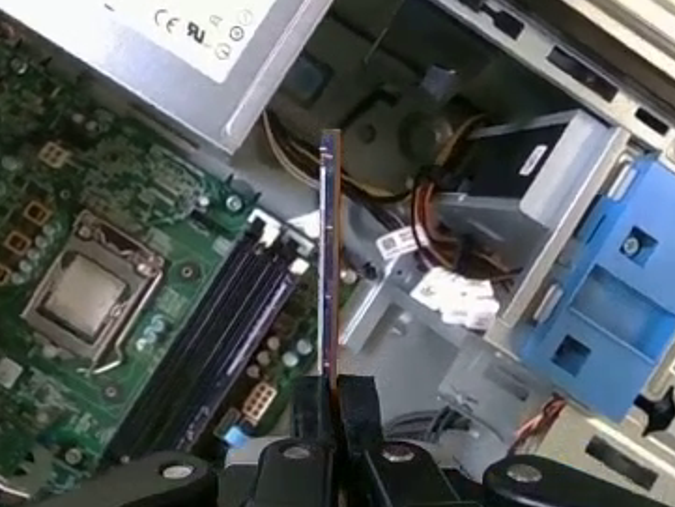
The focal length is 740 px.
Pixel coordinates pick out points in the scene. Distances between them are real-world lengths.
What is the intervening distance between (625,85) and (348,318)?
20.3cm

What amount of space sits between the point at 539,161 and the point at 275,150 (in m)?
0.152

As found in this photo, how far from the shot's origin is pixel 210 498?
0.108 meters

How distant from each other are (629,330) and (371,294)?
166 mm

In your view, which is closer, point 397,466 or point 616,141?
point 397,466

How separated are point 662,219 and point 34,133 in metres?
0.291

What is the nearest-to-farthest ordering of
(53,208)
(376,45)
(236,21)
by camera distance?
(236,21)
(53,208)
(376,45)

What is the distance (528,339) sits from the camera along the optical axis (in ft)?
0.862

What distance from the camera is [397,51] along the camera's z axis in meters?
0.401

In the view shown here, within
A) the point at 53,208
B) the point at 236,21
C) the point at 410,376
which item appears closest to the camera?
the point at 236,21

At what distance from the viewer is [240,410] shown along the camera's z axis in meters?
0.390

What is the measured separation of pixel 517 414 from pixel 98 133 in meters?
0.253

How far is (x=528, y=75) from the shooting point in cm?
26.2

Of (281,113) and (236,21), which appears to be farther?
(281,113)

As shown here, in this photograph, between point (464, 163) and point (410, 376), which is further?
point (410, 376)

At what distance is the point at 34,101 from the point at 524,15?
0.249 m

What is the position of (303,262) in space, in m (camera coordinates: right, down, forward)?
(-0.017, 0.004, 0.371)

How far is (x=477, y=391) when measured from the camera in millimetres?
372

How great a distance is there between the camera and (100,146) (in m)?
0.372

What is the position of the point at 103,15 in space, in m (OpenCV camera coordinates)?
(-0.077, -0.078, 0.232)

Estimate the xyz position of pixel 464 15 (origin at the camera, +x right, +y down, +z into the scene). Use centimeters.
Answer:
(4.2, -7.8, 24.3)

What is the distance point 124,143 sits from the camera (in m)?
0.374

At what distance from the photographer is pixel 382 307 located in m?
0.408
